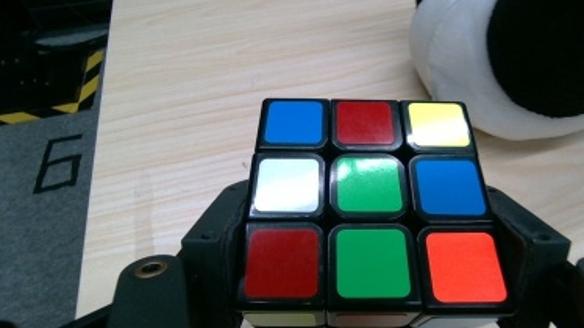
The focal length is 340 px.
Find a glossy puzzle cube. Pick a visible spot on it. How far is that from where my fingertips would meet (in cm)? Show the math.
Where the fingertips would meet: pixel (359, 210), depth ≈ 11.4 cm
Glossy puzzle cube: pixel (373, 269), depth ≈ 6.4 cm
Forward = object depth - fingertip depth = 6.4 - 11.4 = -5.0 cm
Right of the fingertips ≈ -0.1 cm
Down from the fingertips ≈ 0.8 cm
Distance = √(forward² + right² + down²) = √((-5.0)² + (-0.1)² + 0.8²) = 5.1 cm
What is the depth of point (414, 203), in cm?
7.0
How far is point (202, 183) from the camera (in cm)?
20.3
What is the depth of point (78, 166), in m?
0.990
